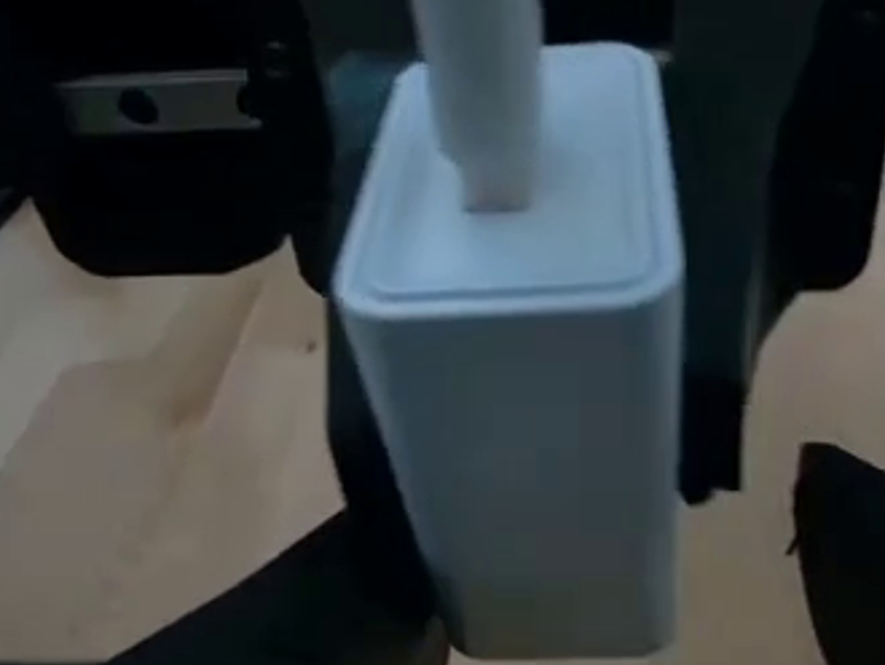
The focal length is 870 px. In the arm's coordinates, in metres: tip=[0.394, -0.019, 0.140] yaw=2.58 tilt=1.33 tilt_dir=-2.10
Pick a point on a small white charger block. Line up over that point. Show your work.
Small white charger block: at (510, 307)
Where the gripper would land: below the picture
Offset right in the picture ≈ -0.006 m
Offset up in the picture ≈ -0.032 m (as if seen from straight overhead; perspective puts the point's pixel above the landing spot)
Picture right, in the arm's axes = (cos(yaw), sin(yaw)) = (cos(2.58), sin(2.58)) = (-0.846, 0.533)
Picture up, in the arm's axes = (-sin(yaw), cos(yaw)) = (-0.533, -0.846)
Move = offset right × picture right + offset up × picture up = -0.006 × (-0.846, 0.533) + (-0.032) × (-0.533, -0.846) = (0.022, 0.024) m
New position = tip + move = (0.394, -0.019) + (0.022, 0.024) = (0.416, 0.005) m
Distance to move = √(0.022² + 0.024²) = 0.033 m
Lined up to begin with (within 0.02 m)? 0.033 ≥ 0.02, so no
